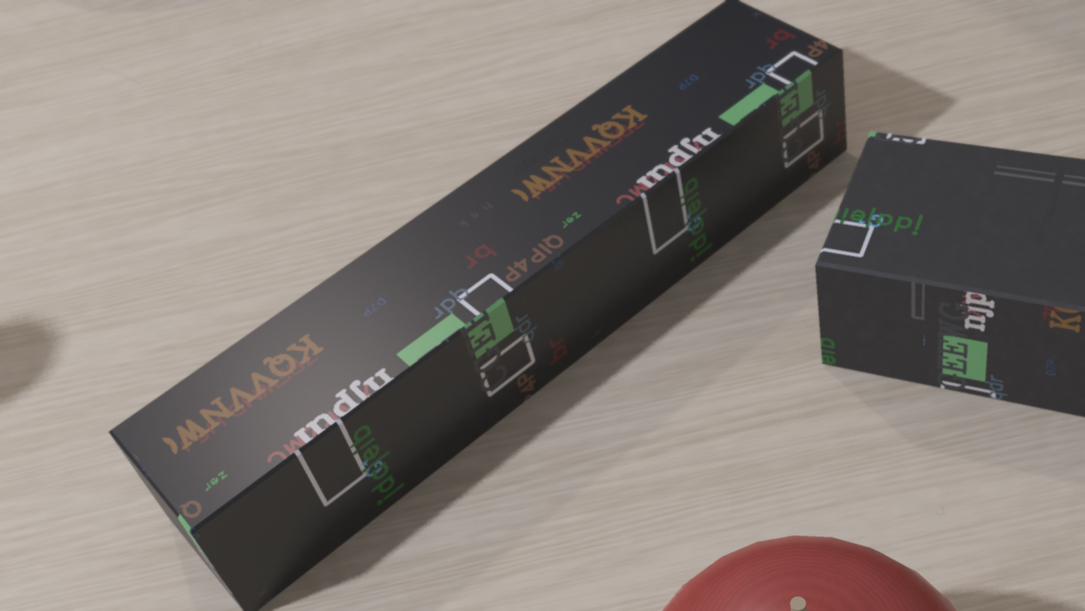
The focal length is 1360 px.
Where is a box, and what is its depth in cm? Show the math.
Position in the image: (483, 298)
Endpoints: (175, 526), (842, 59)
Size in the image = √((842 − 175)² + (526 − 59)²) = 814 px
Physical size ≈ 20.9 cm
Distance = focal length × physical size / size in the image = 1360 × 20.9 / 814 = 34.9 cm
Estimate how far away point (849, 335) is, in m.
0.328
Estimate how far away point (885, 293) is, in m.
0.312
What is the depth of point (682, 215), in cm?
35.5
